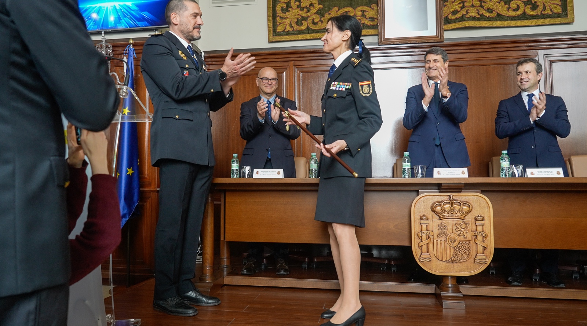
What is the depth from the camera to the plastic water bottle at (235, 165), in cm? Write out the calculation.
Edges: (234, 153), (234, 178)
Physical size across the line of sight ≈ 19.1 cm
Size in pixels = 178 - 153 = 25 px
Focal length ≈ 410 px
Depth = focal length · physical size / size in pixels = 410 · 19.1 / 25 = 313.2 cm
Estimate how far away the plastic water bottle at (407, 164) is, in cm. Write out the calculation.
Edges: (406, 151), (406, 177)
Physical size across the line of sight ≈ 18.3 cm
Size in pixels = 177 - 151 = 26 px
Depth = focal length · physical size / size in pixels = 410 · 18.3 / 26 = 288.6 cm
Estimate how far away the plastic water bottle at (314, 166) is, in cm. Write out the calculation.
Edges: (314, 152), (313, 178)
Physical size across the line of sight ≈ 20.1 cm
Size in pixels = √((314 - 313)² + (178 - 152)²) = 26 px
Depth = focal length · physical size / size in pixels = 410 · 20.1 / 26 = 317.0 cm
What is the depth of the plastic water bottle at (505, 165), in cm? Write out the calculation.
Edges: (505, 150), (505, 177)
Physical size across the line of sight ≈ 18.3 cm
Size in pixels = 177 - 150 = 27 px
Depth = focal length · physical size / size in pixels = 410 · 18.3 / 27 = 277.9 cm
